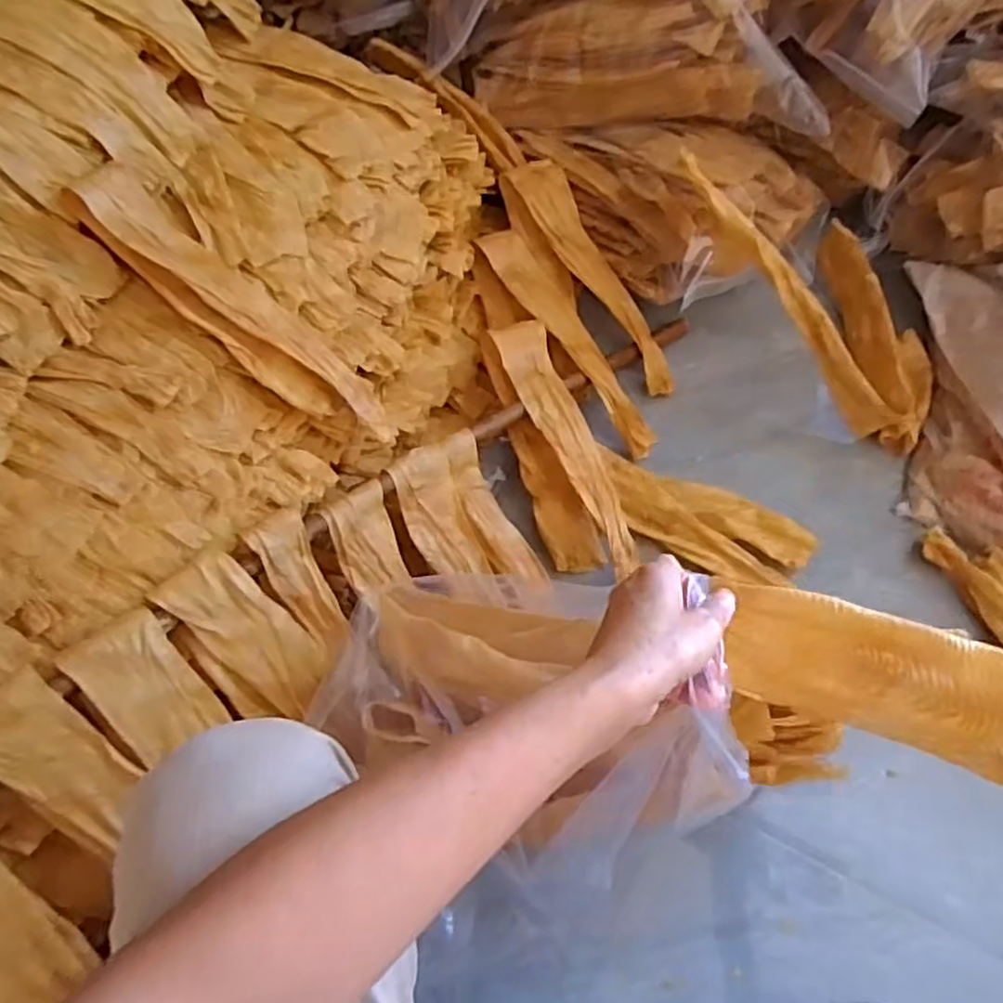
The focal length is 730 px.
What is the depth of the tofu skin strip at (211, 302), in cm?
70.9
